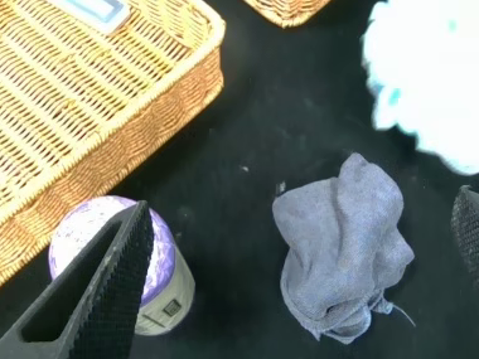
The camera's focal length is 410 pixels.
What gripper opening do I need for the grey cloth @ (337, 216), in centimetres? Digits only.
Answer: 8.7
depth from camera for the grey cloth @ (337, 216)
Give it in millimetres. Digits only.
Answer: 286
